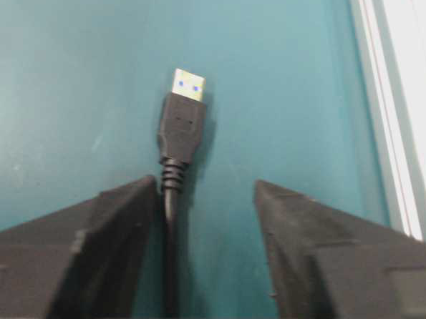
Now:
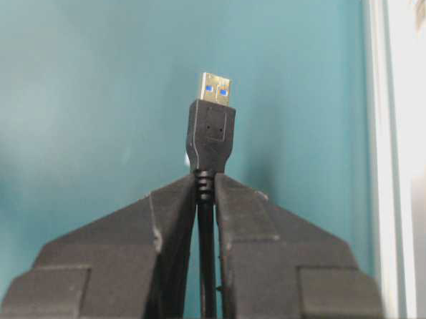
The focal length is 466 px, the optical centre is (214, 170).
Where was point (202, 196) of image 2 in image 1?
moved
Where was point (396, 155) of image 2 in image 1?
[405, 98]
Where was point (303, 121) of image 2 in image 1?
[294, 76]
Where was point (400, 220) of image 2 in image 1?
[420, 170]
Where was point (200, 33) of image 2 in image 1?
out of view
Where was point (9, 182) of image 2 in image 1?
out of view
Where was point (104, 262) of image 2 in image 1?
on the gripper
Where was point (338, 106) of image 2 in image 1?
[330, 58]
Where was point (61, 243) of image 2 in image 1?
on the gripper
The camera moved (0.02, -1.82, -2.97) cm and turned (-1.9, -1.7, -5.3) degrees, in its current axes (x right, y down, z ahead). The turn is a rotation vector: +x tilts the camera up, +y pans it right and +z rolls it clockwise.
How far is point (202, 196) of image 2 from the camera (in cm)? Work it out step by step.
Match in image 1: it moved, so can't triangulate
Depth ≈ 14.4 cm
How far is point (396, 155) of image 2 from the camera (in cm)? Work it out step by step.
Match in image 1: (405, 98)
Lens distortion: small
With the camera's turn undone = (405, 98) rotated by (1.9, 1.7, 5.3) degrees = (429, 100)
Shift in y = 100 - 155 = -55 px
Pixels from centre = 100 - 170 = -70 px
Depth = (focal length * move down - pixels from centre * move ahead) / shift = (466 * (-1.82) - (-70) * (-2.97)) / (-55) = (-848.12 - 207.9) / (-55) = -1056.02 / (-55) = 19.2 cm
